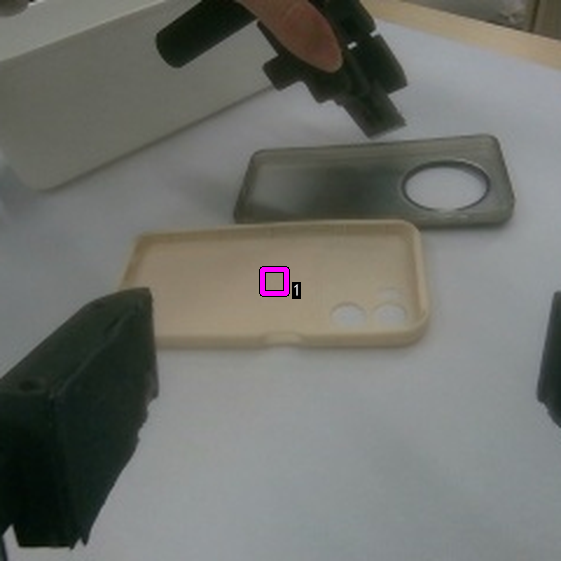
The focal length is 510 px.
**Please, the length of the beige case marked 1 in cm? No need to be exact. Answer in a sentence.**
The length of the beige case marked 1 is about 17 cm.

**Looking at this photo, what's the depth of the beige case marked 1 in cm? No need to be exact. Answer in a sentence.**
The beige case marked 1 is at a depth of 28 cm.

